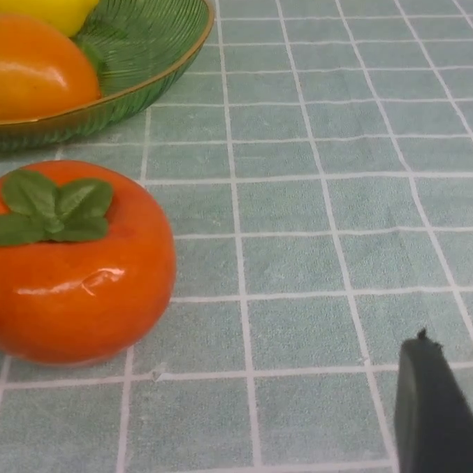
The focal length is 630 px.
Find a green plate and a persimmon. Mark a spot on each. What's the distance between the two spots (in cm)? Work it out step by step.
Green plate: pixel (149, 23), depth ≈ 45.3 cm
Persimmon: pixel (66, 251), depth ≈ 22.2 cm
Difference in the image plane ≈ 15.6 cm
Depth difference = 45.3 − 22.2 = 23.1 cm
Total distance = √(difference in the image plane² + depth difference²) = √(15.6² + 23.1²) = 27.9 cm
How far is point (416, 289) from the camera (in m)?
0.292
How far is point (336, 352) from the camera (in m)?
0.266
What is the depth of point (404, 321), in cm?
27.9
